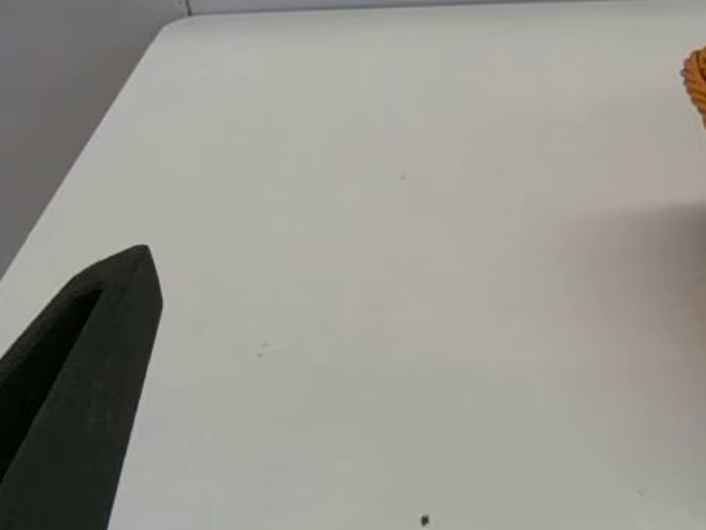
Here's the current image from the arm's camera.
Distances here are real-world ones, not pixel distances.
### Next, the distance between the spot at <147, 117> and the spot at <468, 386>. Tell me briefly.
Roughly 30.4 cm in a straight line.

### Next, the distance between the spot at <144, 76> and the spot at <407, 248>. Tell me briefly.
Roughly 26.0 cm in a straight line.

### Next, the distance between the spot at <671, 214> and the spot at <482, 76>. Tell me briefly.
Roughly 18.1 cm in a straight line.

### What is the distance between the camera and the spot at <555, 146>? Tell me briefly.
About 55.5 cm.

